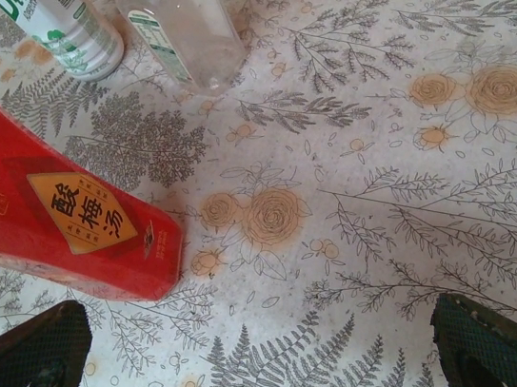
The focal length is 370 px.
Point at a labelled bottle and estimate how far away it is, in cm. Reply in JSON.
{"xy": [169, 0], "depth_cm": 24.2}
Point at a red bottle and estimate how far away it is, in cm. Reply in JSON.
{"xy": [29, 212], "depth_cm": 15.0}
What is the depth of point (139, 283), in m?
0.221
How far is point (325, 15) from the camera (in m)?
0.317
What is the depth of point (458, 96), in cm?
24.9
